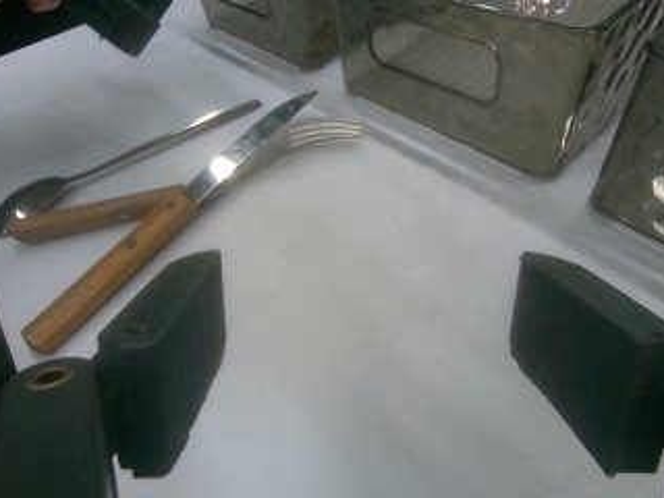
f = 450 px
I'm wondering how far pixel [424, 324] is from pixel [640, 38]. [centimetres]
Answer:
Somewhere around 16.0 cm.
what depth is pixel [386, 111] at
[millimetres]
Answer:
Roughly 283 mm.
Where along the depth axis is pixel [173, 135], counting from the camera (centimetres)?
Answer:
Around 29.3 cm.
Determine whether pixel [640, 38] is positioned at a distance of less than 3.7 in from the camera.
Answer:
Nope
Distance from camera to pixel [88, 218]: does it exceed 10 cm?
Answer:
Yep
